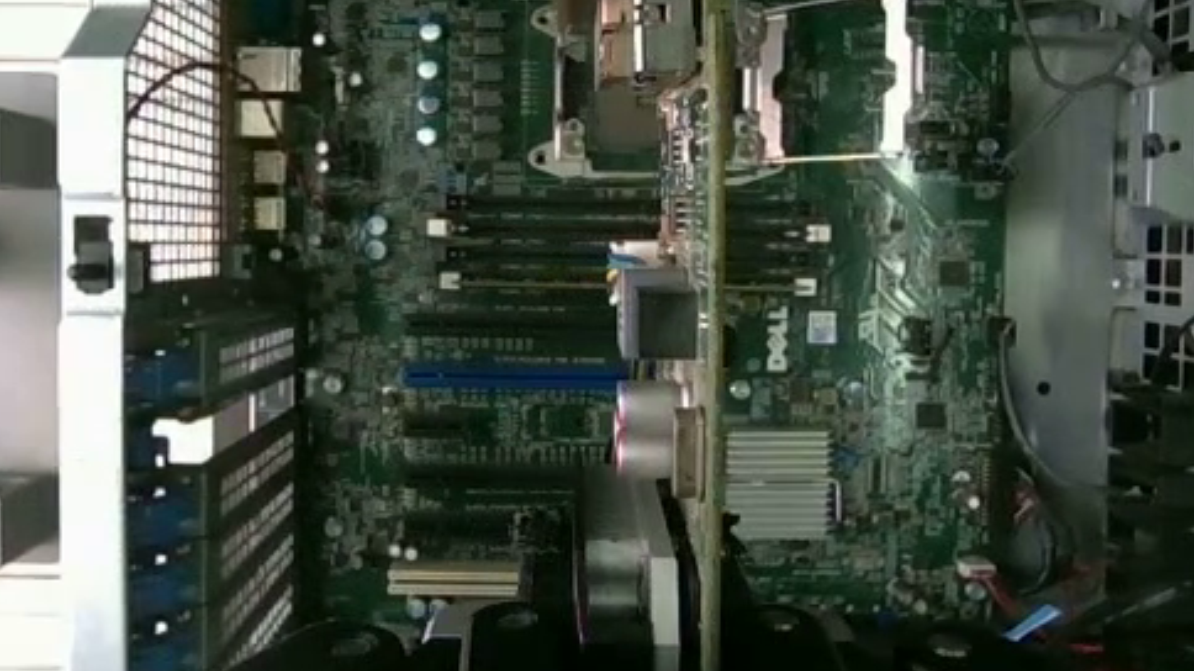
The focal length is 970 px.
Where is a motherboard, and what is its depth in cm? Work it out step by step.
Position in the image: (482, 205)
Opposite edges: (266, 250), (1003, 233)
Apparent size = sqrt((1003 - 266)**2 + (250 - 233)**2) = 737 px
Real size ~ 29.9 cm
Distance from the camera = focal length * real size / apparent size = 970 * 29.9 / 737 = 39.4 cm
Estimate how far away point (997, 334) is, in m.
0.389
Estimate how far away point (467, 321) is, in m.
0.393
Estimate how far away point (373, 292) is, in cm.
39.6
